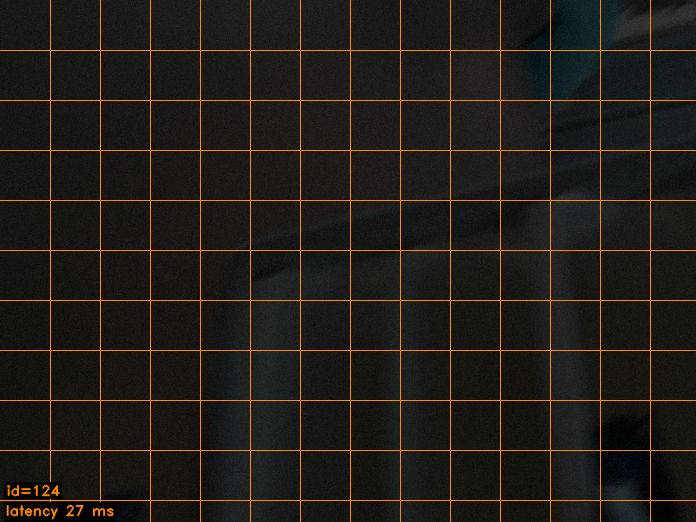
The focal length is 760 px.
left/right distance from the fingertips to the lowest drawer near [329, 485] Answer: 3.5 cm to the left
